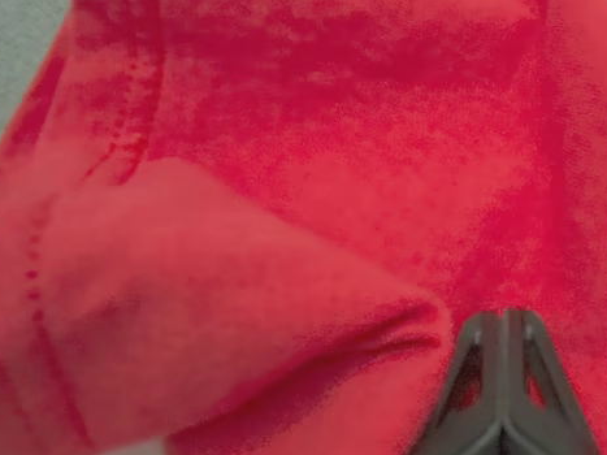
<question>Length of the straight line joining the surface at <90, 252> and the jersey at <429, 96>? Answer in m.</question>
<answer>About 0.065 meters.</answer>
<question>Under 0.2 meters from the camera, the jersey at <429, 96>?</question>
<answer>Yes.</answer>
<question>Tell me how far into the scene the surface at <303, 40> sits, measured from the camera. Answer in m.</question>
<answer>About 0.125 meters.</answer>
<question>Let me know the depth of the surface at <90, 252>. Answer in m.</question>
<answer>About 0.090 meters.</answer>
